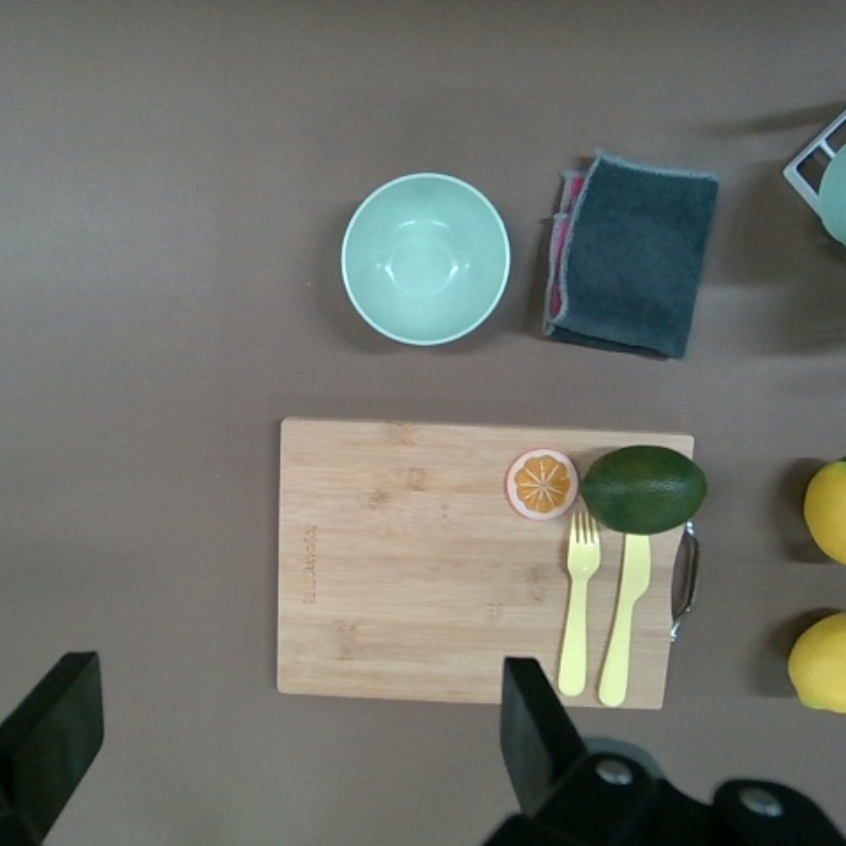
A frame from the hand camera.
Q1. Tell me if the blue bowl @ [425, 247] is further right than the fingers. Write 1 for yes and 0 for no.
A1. 1

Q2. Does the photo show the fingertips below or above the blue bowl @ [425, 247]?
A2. In the photo, the fingertips are below the blue bowl @ [425, 247].

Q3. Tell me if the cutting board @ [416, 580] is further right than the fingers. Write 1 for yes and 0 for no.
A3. 1

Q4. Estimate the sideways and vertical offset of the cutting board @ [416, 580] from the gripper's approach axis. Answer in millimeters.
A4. Move 67 mm to the right and 113 mm down.

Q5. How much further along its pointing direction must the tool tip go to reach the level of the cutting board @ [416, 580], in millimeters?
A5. 387 mm ahead.

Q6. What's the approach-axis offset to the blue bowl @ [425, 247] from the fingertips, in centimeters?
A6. Approx. 37.3 cm.

